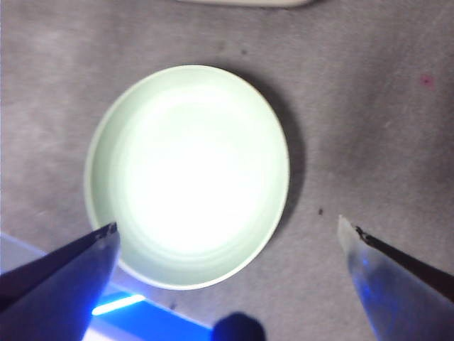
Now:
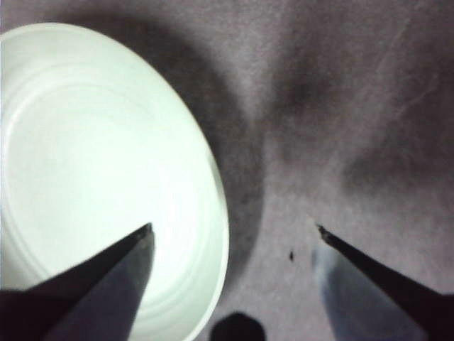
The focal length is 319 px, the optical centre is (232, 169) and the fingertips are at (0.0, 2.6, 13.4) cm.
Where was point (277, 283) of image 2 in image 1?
[309, 231]
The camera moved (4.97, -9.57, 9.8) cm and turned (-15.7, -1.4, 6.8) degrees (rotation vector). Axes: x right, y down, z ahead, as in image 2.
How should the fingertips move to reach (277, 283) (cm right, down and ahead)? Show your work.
Same point in image 1: (309, 231)
Lens distortion: small
Without the rotation = (309, 231) rotated by (15.7, 1.4, -6.8) degrees = (318, 133)
Disparity in y = 133 - 283 = -150 px
Pixels from centre = 133 - 169 = -36 px
Depth = (focal length × move down - pixels from centre × move ahead) / disparity = (319 × (-9.57) - (-36) × 9.8) / (-150) = (-3052.83 - (-352.8)) / (-150) = -2700.03 / (-150) = 18.0 cm
Right of the camera = (x - centre x) × depth / focal length = (277 - 232) × 18.0 / 319 = 2.5 cm
Down from the camera = (y - centre y) × depth / focal length = (283 - 169) × 18.0 / 319 = 6.4 cm
Offset = (right, down, depth) - fingertips = (2.5, 6.4, 18.0) - (0.0, 2.6, 13.4) = (2.5, 3.8, 4.6) cm
If I closed now, would that point be between the fingertips? no
